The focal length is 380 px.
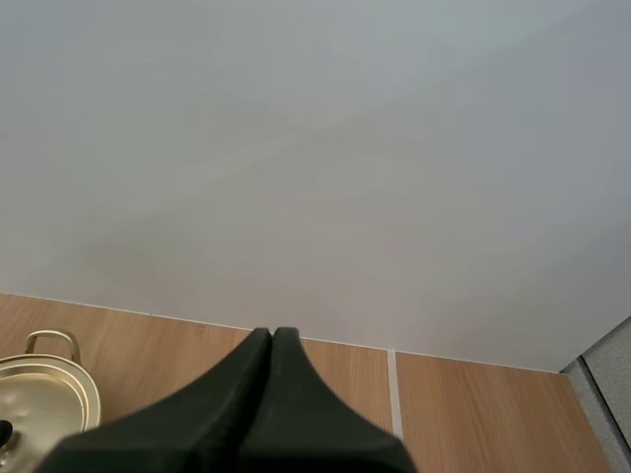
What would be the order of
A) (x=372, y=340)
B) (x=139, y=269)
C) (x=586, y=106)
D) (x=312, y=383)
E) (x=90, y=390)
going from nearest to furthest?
(x=312, y=383) → (x=586, y=106) → (x=90, y=390) → (x=139, y=269) → (x=372, y=340)

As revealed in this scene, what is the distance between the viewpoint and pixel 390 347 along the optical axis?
55.7 cm

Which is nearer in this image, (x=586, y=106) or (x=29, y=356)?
(x=586, y=106)

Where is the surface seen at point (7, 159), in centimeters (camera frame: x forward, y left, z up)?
(37.8, 31.0, 8.1)

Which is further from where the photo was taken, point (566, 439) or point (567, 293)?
point (566, 439)

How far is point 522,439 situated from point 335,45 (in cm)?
51.7

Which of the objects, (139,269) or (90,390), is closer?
(90,390)

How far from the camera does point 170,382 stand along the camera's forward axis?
48.1 cm

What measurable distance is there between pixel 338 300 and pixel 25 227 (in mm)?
385

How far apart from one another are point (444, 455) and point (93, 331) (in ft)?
1.59

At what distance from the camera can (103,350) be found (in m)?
0.50

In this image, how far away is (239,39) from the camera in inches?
10.96

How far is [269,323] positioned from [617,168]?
1.409ft

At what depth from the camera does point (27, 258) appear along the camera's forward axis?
1.595 feet

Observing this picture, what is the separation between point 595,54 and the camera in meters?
0.26

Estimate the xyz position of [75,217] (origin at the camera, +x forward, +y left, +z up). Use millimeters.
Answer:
(427, 273, 26)

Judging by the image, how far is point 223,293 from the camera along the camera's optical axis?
1.647 ft

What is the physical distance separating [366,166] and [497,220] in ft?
0.47

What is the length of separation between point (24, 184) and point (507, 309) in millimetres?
568

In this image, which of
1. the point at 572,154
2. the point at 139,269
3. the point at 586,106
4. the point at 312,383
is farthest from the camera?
the point at 139,269

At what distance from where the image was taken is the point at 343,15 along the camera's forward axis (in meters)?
0.26

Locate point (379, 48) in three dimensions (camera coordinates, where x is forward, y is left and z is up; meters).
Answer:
(0.273, -0.044, 0.138)

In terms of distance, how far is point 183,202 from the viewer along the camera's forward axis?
397 millimetres
